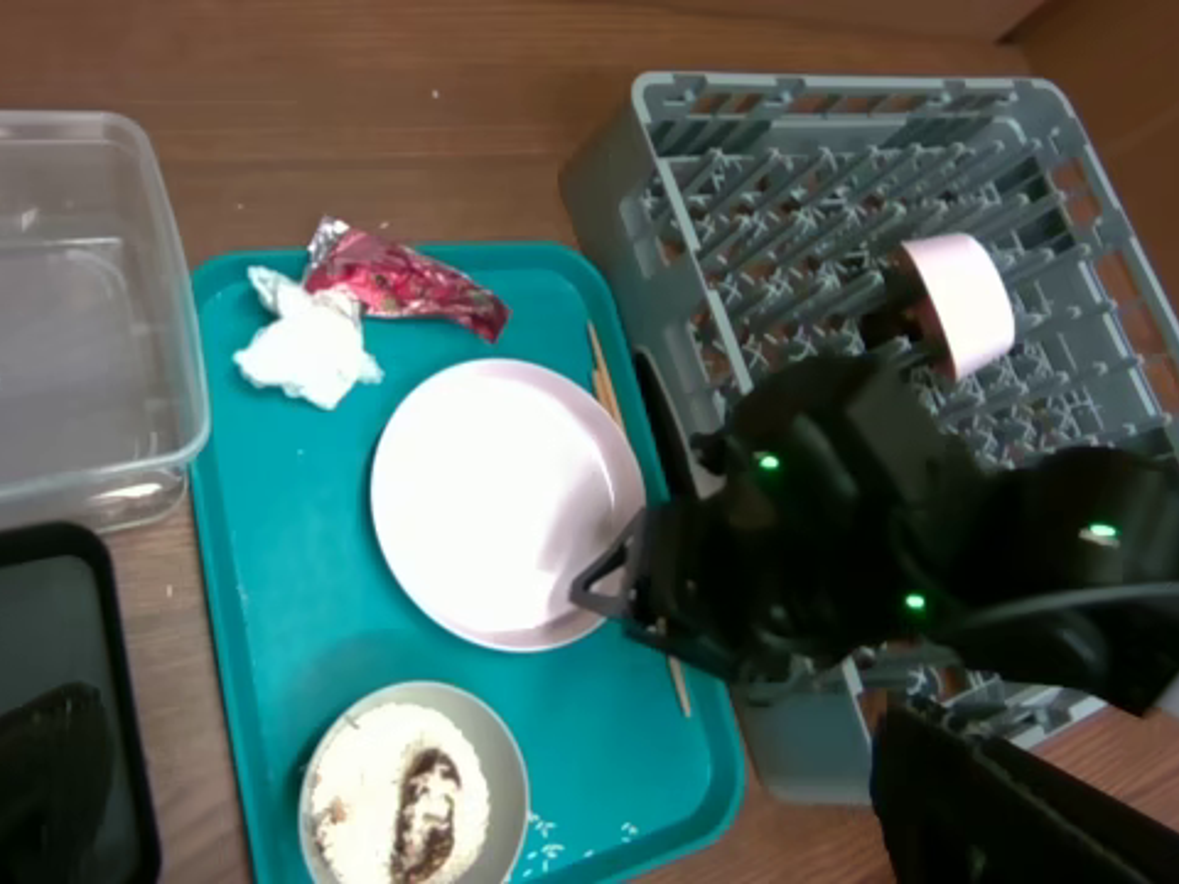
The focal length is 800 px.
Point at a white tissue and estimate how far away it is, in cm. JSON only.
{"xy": [305, 357], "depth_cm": 47.1}
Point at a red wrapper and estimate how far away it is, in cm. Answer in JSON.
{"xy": [391, 278], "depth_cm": 51.0}
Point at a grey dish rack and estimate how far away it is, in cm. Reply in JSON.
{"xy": [752, 185], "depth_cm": 64.8}
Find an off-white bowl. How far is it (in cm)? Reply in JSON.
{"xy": [431, 696], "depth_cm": 43.9}
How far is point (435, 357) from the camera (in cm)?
53.1
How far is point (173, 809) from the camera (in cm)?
40.3
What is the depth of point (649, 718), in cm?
51.3
